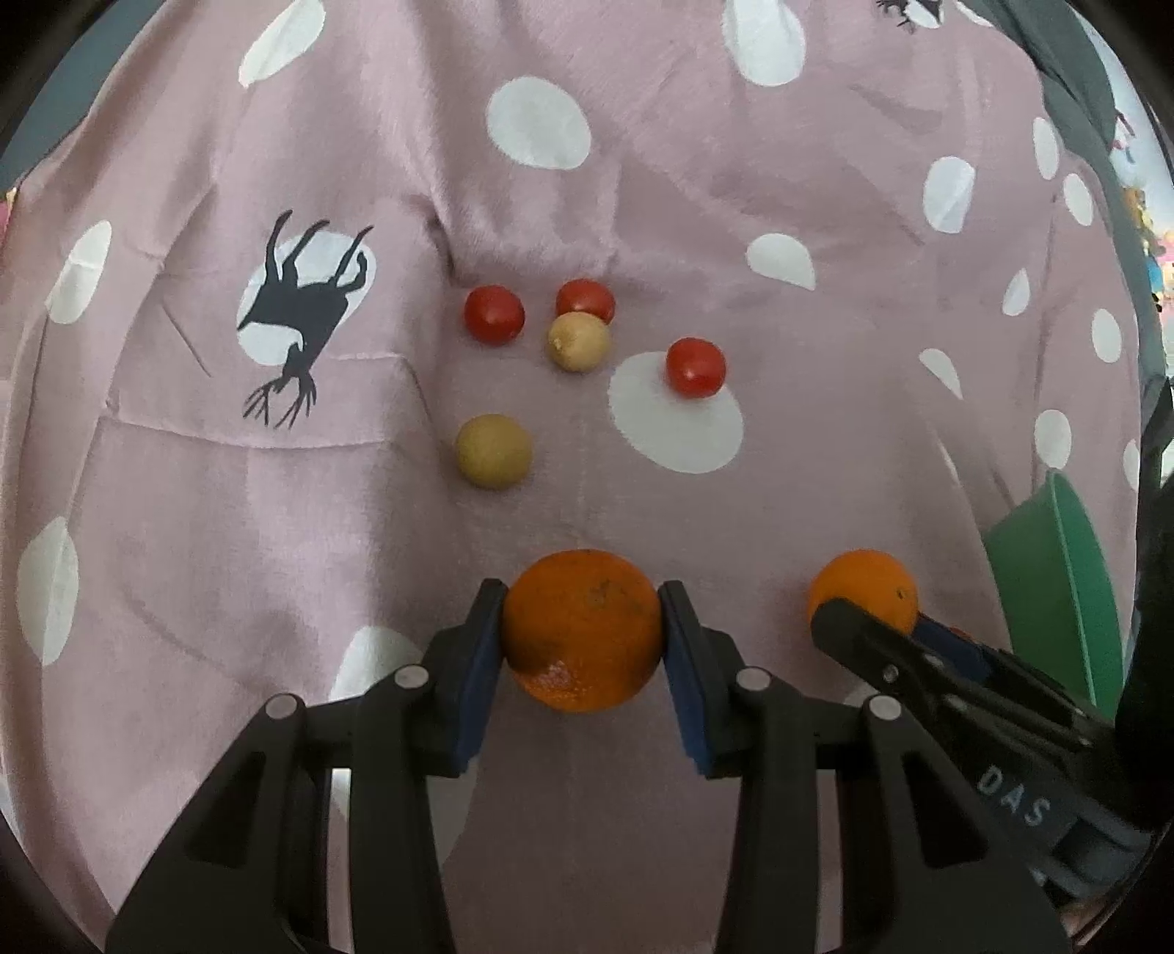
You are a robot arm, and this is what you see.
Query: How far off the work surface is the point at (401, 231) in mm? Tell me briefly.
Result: Its height is 37 mm.
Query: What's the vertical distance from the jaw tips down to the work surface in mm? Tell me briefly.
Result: I'd estimate 18 mm.
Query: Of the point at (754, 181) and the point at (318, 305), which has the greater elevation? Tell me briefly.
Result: It's the point at (754, 181).
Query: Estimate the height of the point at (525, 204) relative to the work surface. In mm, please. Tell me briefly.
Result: Its height is 42 mm.
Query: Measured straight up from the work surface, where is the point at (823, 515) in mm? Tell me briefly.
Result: It's 0 mm up.
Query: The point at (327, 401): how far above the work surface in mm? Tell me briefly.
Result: Its height is 18 mm.
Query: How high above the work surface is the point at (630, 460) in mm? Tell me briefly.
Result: It's 0 mm up.
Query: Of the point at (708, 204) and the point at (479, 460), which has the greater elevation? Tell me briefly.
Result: It's the point at (708, 204).
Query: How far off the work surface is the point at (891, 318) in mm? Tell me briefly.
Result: Its height is 23 mm.
